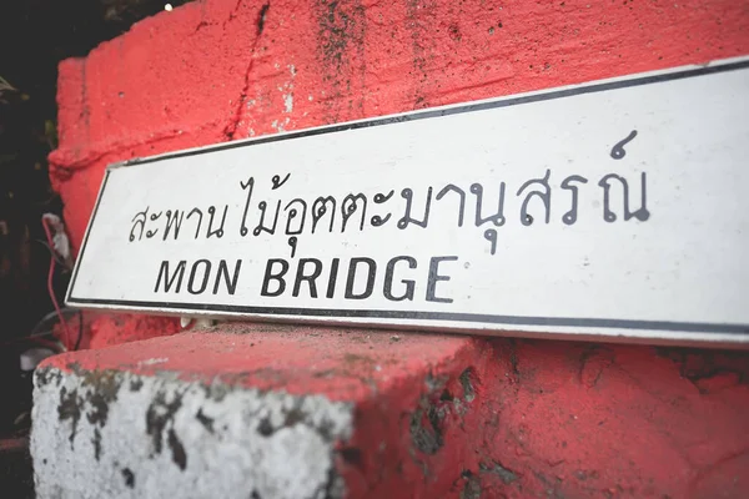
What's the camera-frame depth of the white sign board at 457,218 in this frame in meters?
0.507 m.
